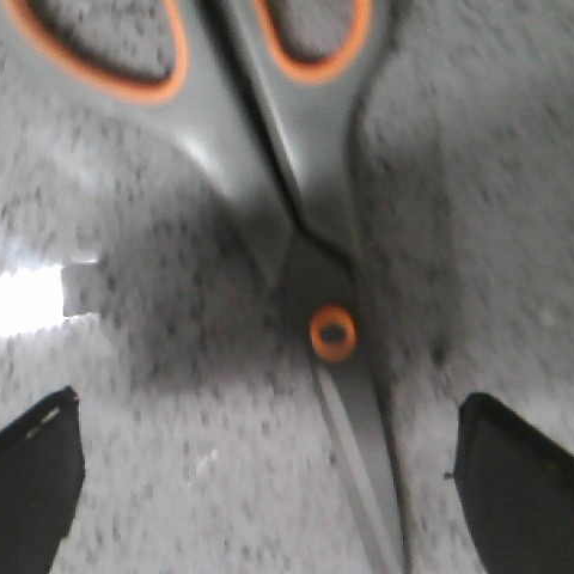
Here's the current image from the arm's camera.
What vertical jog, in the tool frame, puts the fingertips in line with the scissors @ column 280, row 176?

up: 4.6cm

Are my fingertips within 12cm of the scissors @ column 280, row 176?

yes

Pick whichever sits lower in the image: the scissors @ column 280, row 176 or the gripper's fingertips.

the gripper's fingertips

